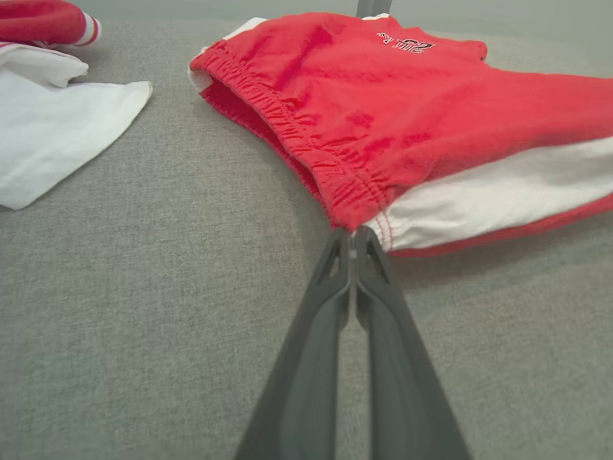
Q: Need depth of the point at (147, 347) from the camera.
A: 149 millimetres.
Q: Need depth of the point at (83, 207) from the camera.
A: 183 millimetres.
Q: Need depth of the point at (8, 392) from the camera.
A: 137 millimetres.
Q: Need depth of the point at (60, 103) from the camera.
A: 207 millimetres.
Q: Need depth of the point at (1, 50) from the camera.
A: 189 millimetres.
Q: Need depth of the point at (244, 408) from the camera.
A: 140 millimetres.
